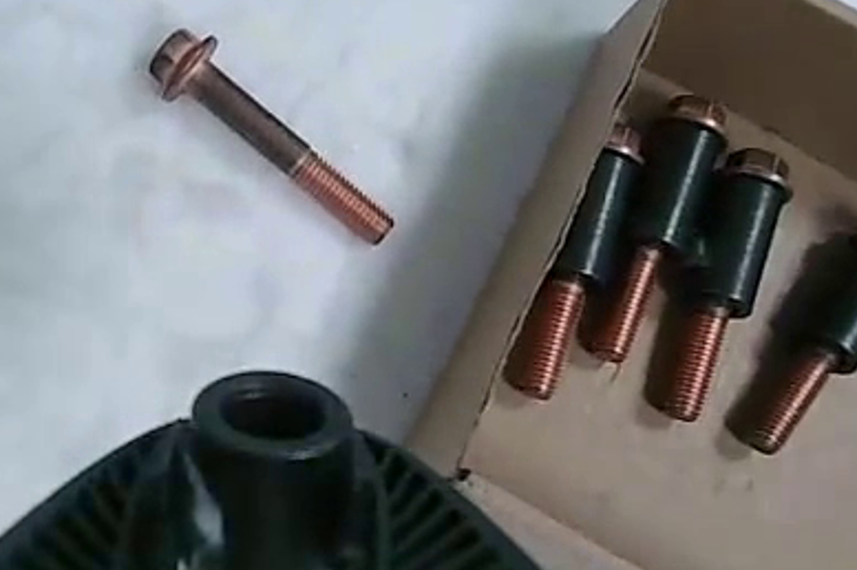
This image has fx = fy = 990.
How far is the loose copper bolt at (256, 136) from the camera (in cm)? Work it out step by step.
True size ~ 6.9 cm
Endpoints: (163, 42), (353, 235)
Size in the image = sqrt((353 - 163)**2 + (235 - 42)**2) = 271 px
Depth = focal length * true size / size in the image = 990 * 6.9 / 271 = 25.2 cm
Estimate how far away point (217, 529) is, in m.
0.118
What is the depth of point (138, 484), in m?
0.118
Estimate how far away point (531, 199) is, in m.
0.263
